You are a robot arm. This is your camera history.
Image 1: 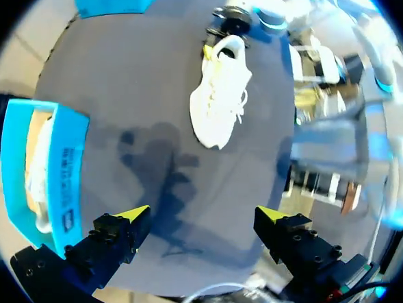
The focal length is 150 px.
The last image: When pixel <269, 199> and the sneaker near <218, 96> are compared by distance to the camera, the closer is the sneaker near <218, 96>.
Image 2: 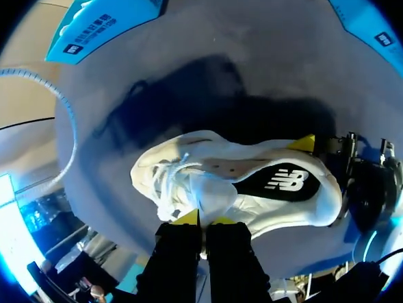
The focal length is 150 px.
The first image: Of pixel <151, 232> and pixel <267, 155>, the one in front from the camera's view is pixel <151, 232>.
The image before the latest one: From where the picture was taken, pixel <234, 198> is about 40 centimeters away.
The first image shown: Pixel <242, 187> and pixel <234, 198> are 4 centimeters apart.
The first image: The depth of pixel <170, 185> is 35 centimeters.
